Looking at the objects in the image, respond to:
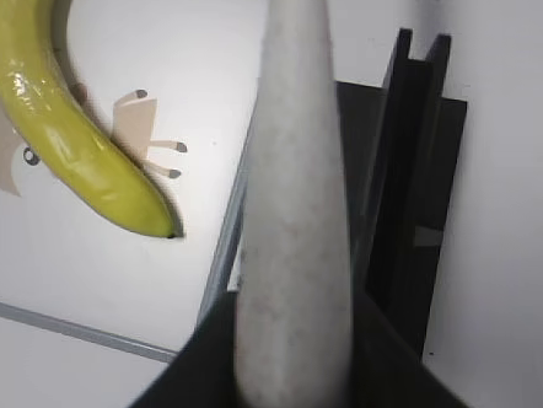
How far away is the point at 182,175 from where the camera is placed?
348 mm

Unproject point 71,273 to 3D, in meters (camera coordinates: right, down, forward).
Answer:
(-0.115, 0.040, 0.356)

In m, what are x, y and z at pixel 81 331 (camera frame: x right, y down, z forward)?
(-0.110, 0.074, 0.356)

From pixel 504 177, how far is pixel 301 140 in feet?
0.868

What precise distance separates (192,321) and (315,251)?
268 mm

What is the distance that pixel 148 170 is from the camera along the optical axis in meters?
0.350

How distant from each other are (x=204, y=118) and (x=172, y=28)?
54mm

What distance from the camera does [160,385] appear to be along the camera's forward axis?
0.084 meters

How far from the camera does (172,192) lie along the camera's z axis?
0.349 metres

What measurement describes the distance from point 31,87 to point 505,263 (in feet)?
0.898

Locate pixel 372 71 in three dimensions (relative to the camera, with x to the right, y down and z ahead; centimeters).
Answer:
(5.7, -7.5, 34.0)

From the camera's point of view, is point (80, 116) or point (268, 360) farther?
point (80, 116)

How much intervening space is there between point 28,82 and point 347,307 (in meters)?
0.283

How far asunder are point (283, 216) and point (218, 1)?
280mm

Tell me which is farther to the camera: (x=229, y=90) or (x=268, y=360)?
(x=229, y=90)

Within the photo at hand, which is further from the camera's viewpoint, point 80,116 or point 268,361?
point 80,116

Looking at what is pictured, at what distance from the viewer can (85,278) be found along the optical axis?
355mm

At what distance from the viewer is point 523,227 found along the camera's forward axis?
1.088 ft

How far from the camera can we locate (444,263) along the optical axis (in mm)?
337

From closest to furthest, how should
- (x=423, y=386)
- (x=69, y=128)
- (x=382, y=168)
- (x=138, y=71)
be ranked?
(x=423, y=386) < (x=382, y=168) < (x=69, y=128) < (x=138, y=71)

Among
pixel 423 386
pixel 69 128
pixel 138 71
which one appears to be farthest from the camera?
pixel 138 71

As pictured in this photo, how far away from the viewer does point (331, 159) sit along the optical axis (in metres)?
0.101

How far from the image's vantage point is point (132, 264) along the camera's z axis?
0.351 metres
